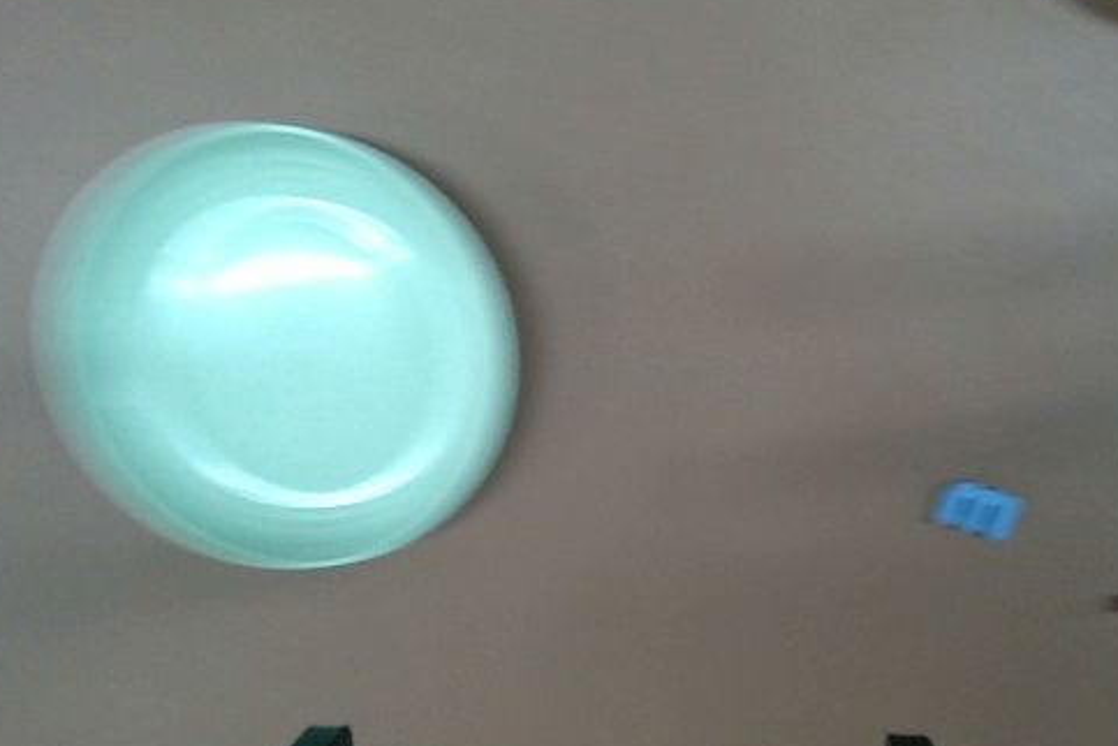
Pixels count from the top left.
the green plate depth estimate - 16.4 in
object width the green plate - 9.0 in
